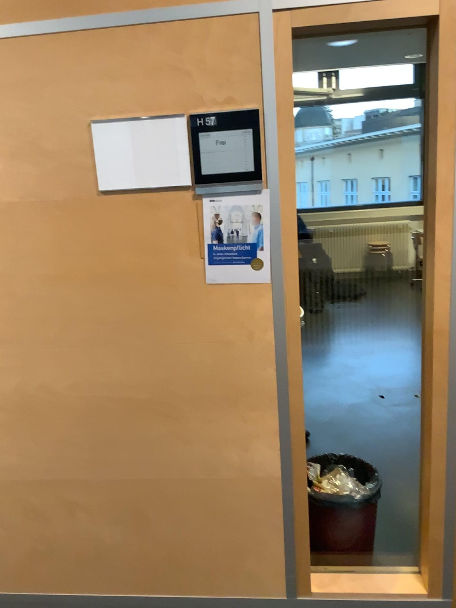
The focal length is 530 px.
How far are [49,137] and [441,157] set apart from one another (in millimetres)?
1193

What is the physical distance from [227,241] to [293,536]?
3.64 ft

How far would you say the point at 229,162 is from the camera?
1595mm

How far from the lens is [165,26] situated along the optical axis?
153 centimetres

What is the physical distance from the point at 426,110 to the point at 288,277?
0.64 m

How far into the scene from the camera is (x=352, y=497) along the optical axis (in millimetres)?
2104

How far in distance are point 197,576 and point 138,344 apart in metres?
0.92

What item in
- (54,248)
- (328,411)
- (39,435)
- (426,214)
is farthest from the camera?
(328,411)

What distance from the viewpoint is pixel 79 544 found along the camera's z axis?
6.54 ft

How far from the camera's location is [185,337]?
1.76 metres

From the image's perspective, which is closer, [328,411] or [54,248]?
[54,248]

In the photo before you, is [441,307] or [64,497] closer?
[441,307]

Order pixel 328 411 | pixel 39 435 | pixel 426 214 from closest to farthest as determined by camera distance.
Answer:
pixel 426 214
pixel 39 435
pixel 328 411

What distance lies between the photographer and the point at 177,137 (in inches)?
63.0

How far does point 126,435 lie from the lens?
187 cm

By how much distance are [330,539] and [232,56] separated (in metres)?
1.81

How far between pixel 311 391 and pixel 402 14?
287 centimetres

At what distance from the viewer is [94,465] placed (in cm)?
191

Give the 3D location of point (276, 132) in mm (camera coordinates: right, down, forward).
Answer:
(147, -519, 1577)

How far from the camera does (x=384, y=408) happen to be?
3.56 meters

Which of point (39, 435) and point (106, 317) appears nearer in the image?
point (106, 317)

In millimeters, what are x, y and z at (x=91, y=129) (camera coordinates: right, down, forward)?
(-423, -539, 1618)

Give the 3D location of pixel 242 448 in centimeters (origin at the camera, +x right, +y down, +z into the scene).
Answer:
(5, 50, 184)
